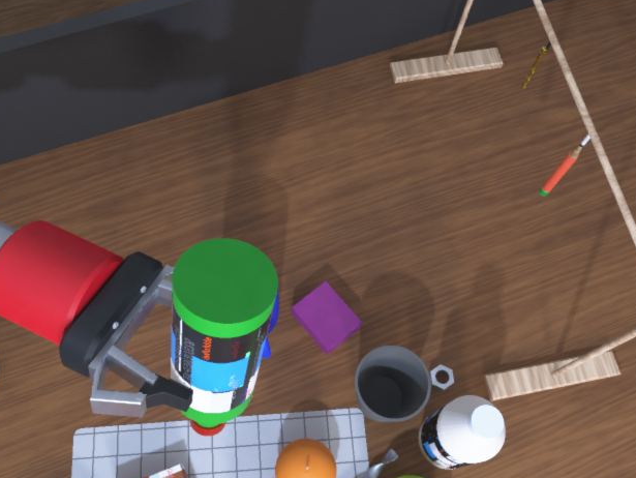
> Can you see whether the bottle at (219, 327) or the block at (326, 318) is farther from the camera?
The block.
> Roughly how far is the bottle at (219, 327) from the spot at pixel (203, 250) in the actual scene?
Roughly 5.1 centimetres.
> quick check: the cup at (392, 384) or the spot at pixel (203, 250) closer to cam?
The spot at pixel (203, 250).
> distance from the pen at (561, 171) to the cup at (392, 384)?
Roughly 30.0 centimetres.
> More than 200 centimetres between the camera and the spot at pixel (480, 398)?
No.
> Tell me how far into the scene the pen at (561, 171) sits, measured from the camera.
Roughly 66.0 centimetres.
